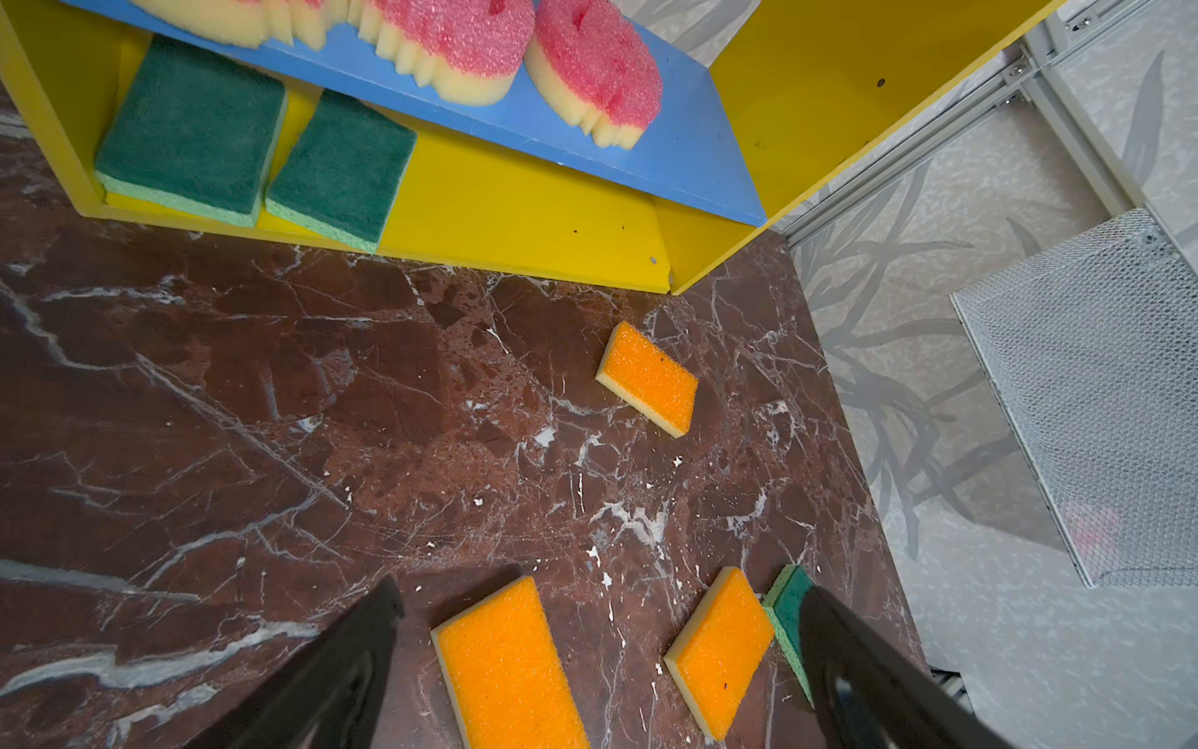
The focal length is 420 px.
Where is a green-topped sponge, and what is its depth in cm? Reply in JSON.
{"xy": [189, 141], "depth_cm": 26.4}
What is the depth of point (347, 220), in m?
0.302
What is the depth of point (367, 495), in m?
0.281
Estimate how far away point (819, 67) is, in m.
0.391
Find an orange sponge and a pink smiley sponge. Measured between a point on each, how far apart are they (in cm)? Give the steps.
Orange sponge: pixel (496, 653), depth ≈ 27.5 cm
Pink smiley sponge: pixel (593, 66), depth ≈ 27.7 cm
Gap in the image plane ≈ 36.6 cm
Depth gap = 27.7 - 27.5 = 0.2 cm
Straight-line distance = √(gap in the image plane² + depth gap²) = √(36.6² + 0.2²) = 36.6 cm
